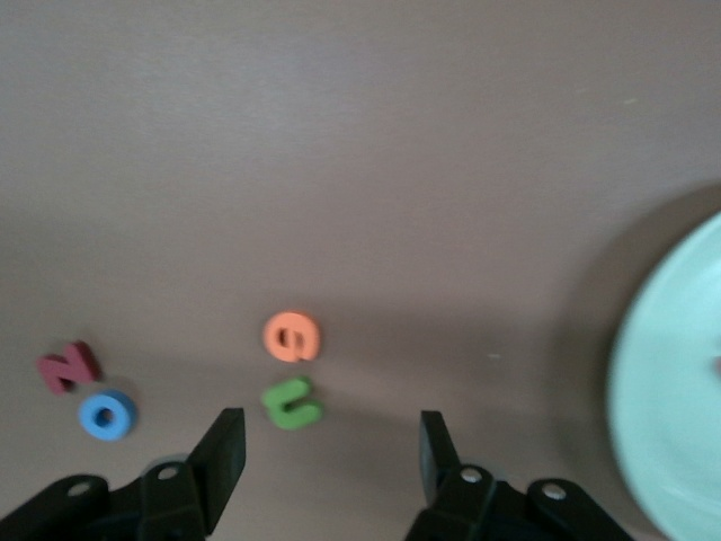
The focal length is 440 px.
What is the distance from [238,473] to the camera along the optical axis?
148 mm

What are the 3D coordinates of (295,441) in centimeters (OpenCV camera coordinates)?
(-3.6, 9.1, 23.3)

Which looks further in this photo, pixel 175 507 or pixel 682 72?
pixel 682 72

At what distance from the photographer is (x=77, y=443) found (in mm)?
235

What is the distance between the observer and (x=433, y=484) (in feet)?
0.404

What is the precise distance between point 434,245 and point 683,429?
159 millimetres

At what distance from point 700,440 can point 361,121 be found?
236 mm

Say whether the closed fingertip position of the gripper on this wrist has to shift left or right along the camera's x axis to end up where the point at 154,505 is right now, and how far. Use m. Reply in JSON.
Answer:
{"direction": "left", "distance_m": 0.037}

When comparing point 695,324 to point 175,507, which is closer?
point 175,507

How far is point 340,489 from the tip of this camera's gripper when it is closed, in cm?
9.3

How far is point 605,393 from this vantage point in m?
0.225

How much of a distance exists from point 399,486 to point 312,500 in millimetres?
48

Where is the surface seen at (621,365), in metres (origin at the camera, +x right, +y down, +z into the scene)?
(0.118, 0.043, 0.198)

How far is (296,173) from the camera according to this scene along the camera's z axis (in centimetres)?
21.5

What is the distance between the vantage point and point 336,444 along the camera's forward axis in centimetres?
23.3

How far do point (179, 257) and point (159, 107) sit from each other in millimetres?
74

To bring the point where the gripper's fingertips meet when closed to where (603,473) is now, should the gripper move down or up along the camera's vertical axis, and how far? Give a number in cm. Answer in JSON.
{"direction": "down", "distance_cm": 4.8}

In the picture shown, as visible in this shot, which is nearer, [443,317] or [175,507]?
[175,507]

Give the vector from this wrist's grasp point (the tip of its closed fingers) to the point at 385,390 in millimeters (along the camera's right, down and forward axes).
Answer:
(23, 2, 65)

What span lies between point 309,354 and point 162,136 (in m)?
0.130

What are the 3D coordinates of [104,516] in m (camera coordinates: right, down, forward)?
(-0.062, 0.058, 0.103)

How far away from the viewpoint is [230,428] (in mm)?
139

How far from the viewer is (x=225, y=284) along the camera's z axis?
0.223 meters

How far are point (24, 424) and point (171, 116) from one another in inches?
7.23

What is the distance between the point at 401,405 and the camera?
229mm
